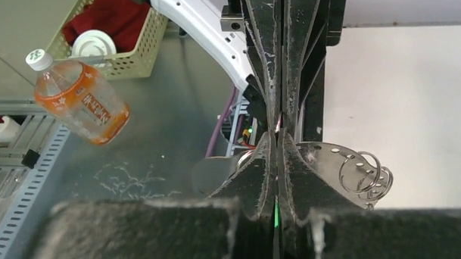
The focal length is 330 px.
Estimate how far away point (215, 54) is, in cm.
47.6
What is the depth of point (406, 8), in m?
0.730
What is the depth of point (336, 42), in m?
0.211
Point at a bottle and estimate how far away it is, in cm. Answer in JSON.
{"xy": [76, 95], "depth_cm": 51.7}
